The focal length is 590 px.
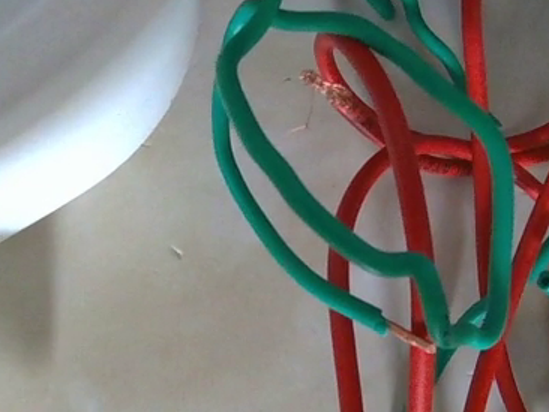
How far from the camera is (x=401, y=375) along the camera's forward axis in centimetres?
10.5

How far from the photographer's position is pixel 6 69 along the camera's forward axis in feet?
0.342

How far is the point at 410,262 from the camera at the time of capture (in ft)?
0.227

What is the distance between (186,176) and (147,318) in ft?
0.088

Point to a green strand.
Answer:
(297,195)

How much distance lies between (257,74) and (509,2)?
0.054 metres

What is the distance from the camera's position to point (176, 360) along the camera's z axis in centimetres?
10.4

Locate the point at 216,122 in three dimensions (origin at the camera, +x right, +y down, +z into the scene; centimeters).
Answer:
(-1.0, -1.5, 10.9)

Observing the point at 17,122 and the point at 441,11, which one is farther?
the point at 441,11

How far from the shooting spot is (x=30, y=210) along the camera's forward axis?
0.352 feet

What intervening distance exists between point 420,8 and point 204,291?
6.9cm

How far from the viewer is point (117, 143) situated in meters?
0.109

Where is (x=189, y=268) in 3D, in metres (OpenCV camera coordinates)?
(-0.015, 0.011, 0.107)

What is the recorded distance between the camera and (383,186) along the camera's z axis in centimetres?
11.2

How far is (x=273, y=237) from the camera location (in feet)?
0.342
